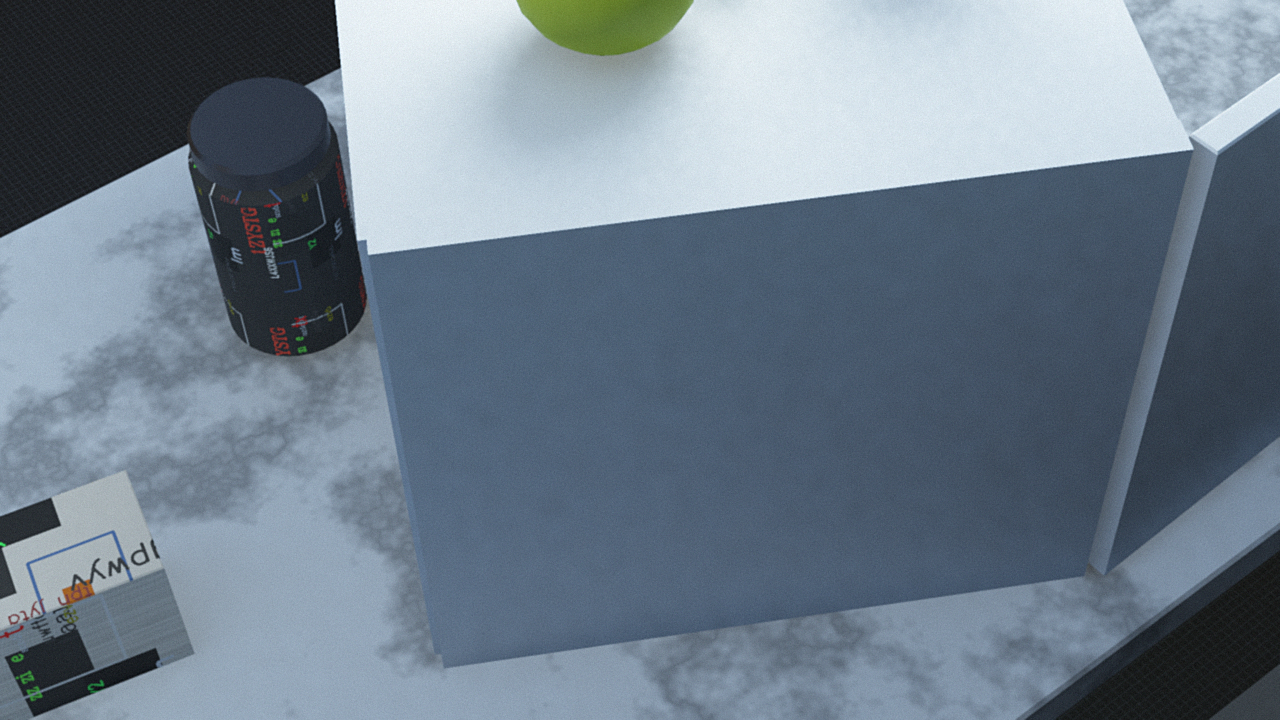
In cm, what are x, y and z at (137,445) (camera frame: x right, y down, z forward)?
(-26.0, 4.4, 107.2)

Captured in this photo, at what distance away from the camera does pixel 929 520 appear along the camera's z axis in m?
0.95

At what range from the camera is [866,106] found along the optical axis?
0.80 m

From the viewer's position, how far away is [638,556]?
936 millimetres

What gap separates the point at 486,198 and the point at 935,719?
1.149ft

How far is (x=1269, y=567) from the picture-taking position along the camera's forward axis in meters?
2.13

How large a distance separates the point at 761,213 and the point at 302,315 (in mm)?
376

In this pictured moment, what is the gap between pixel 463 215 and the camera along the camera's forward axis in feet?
2.53

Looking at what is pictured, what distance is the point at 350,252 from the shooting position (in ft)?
3.54

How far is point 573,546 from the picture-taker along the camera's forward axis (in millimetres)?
922

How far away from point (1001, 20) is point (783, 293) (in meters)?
0.14

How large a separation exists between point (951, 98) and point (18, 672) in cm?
49.1

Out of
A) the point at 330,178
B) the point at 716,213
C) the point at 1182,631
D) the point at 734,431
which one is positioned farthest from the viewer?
the point at 1182,631

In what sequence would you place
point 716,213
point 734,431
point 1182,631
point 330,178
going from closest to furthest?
point 716,213 < point 734,431 < point 330,178 < point 1182,631

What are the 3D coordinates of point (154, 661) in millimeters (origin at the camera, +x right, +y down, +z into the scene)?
(-230, 143, 980)

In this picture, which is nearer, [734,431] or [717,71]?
[717,71]

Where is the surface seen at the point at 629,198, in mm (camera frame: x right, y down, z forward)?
(-4, -60, 775)

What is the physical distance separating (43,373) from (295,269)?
162 mm

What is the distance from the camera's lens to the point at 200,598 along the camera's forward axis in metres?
1.01

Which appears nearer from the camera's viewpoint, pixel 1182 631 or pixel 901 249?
pixel 901 249

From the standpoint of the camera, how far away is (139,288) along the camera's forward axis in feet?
3.75

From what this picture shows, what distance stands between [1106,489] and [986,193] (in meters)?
0.22

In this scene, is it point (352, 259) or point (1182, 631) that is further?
point (1182, 631)
